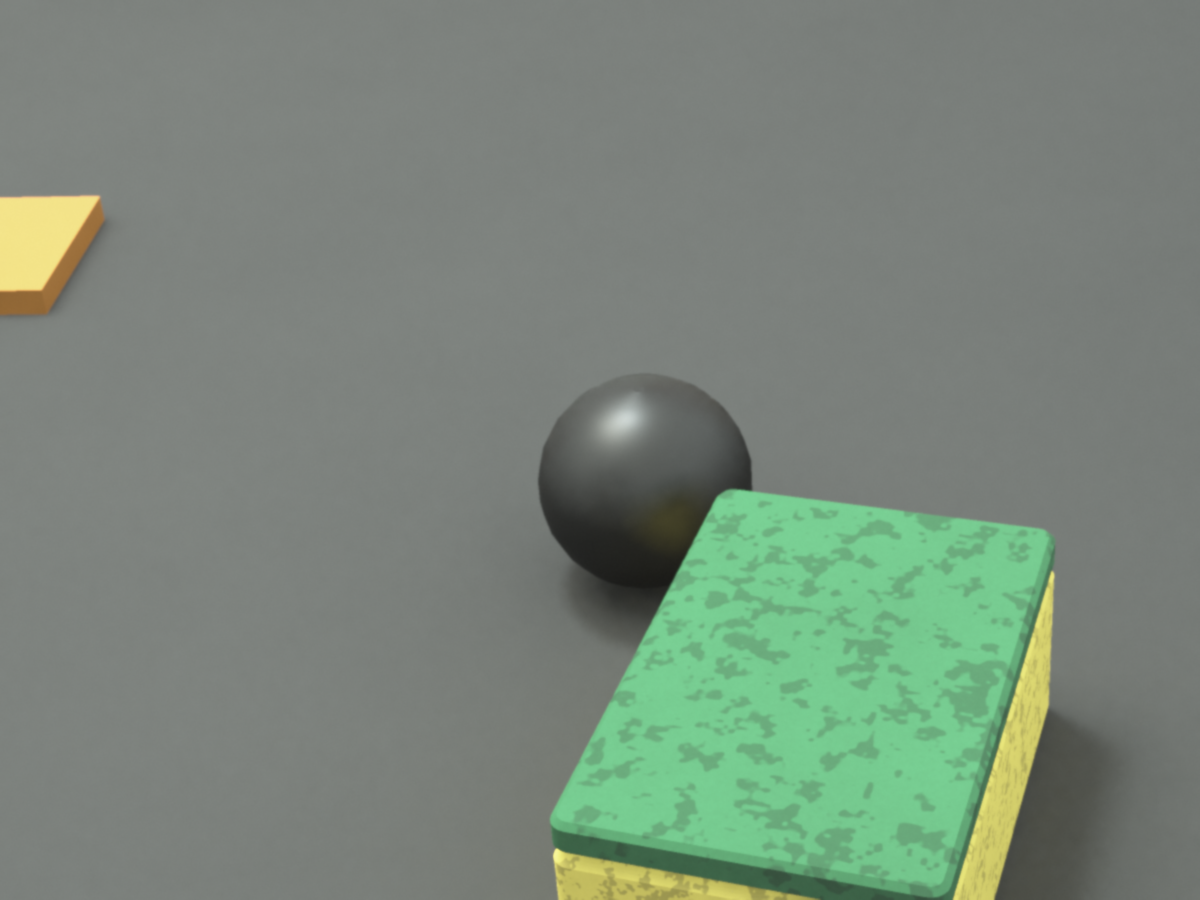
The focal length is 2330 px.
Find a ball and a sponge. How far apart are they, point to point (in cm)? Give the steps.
Ball: at (638, 476), depth ≈ 41.2 cm
Sponge: at (820, 713), depth ≈ 34.5 cm
Offset across the image ≈ 4.3 cm
Depth offset = 41.2 − 34.5 = 6.7 cm
Straight-line distance = √(offset across the image² + depth offset²) = √(4.3² + 6.7²) = 8.0 cm
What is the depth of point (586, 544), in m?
0.419
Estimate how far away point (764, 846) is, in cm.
32.2
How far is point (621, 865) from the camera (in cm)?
33.0
